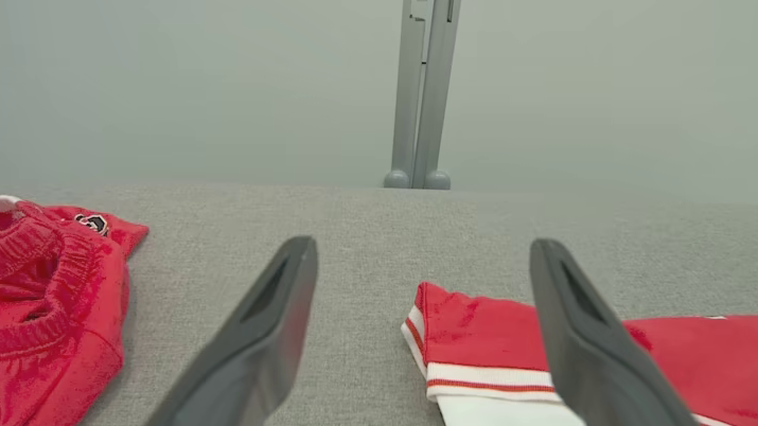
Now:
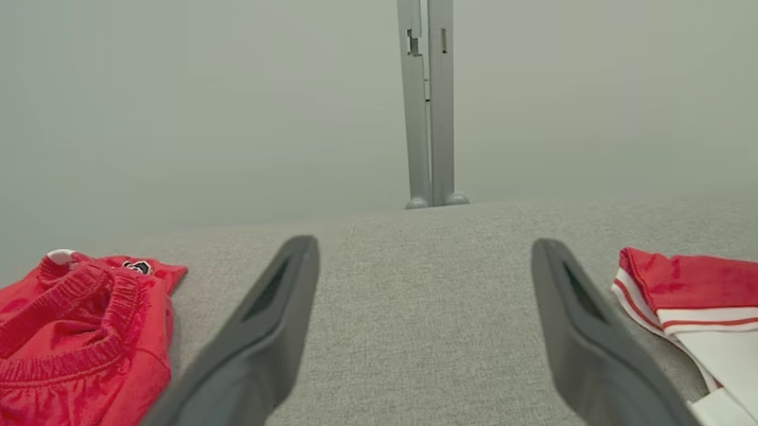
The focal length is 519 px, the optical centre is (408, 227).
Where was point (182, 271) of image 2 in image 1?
[142, 233]
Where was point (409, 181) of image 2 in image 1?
[392, 151]
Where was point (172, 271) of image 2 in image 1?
[130, 232]
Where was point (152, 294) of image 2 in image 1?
[107, 262]
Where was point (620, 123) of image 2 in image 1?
[614, 122]
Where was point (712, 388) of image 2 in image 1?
out of view
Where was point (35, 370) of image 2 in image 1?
out of view
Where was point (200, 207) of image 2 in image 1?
[165, 149]
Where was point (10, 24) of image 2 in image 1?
out of view
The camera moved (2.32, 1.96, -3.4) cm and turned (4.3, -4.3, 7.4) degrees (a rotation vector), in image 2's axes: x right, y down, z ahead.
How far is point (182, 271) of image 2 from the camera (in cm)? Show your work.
Same point in image 1: (142, 233)
Lens distortion: small
Corrected for the turn = (142, 233) rotated by (-4.3, 4.3, -7.4) degrees = (193, 302)
Disparity in y = 302 - 271 = 31 px
Pixels from centre = 302 - 227 = 75 px
Depth = (focal length * move down - pixels from centre * move ahead) / disparity = (519 * 1.96 - 75 * (-3.4)) / 31 = (1017.24 - (-255)) / 31 = 1272.24 / 31 = 41.0 cm
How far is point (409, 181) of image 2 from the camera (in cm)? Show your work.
Same point in image 1: (392, 151)
Lens distortion: small
Corrected for the turn = (392, 151) rotated by (-4.3, 4.3, -7.4) degrees = (424, 191)
Disparity in x = 424 - 409 = 15 px
Pixels from centre = 424 - 408 = 16 px
Depth = (focal length * move right - pixels from centre * move ahead) / disparity = (519 * 2.32 - 16 * (-3.4)) / 15 = (1204.08 - (-54.4)) / 15 = 1258.48 / 15 = 83.9 cm
